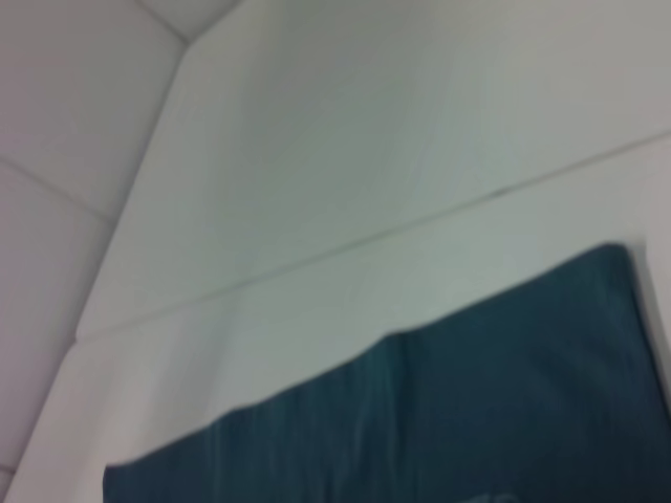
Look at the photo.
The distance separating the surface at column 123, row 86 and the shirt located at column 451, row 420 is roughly 37 inches.
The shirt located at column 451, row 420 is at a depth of 15 inches.
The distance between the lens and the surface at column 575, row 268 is 14 inches.
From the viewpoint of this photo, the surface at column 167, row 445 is 23 inches away.
